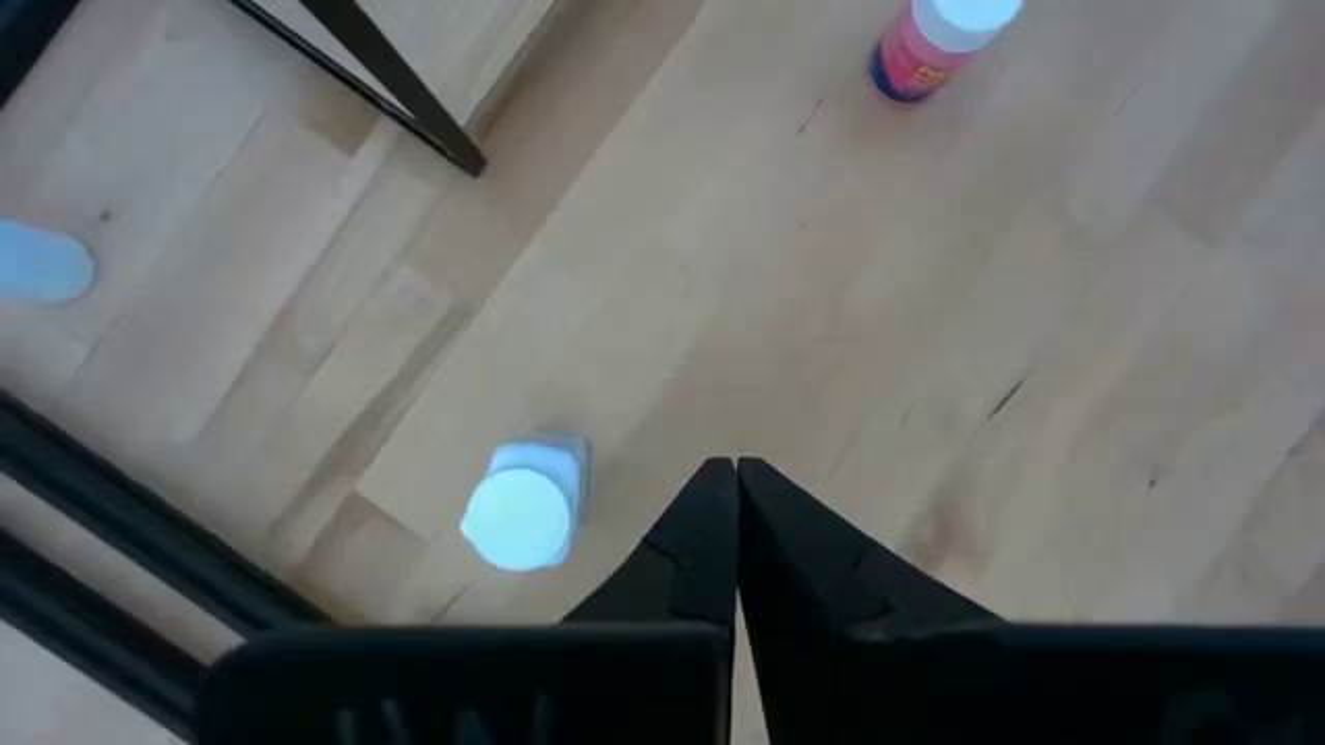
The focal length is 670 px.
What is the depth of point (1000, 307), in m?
0.340
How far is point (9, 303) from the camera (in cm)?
32.4
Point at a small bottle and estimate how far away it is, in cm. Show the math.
Pixel: (522, 514)
Edges: (481, 484), (578, 513)
Size in the image = √((578 - 481)² + (513 - 484)²) = 101 px
Physical size ≈ 3.8 cm
Depth = focal length × physical size / size in the image = 670 × 3.8 / 101 = 25.2 cm
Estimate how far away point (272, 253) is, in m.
0.329
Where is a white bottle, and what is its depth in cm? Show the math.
Pixel: (48, 272)
Edges: (47, 232), (47, 303)
Size in the image = 303 - 232 = 71 px
Physical size ≈ 3.3 cm
Depth = focal length × physical size / size in the image = 670 × 3.3 / 71 = 31.1 cm
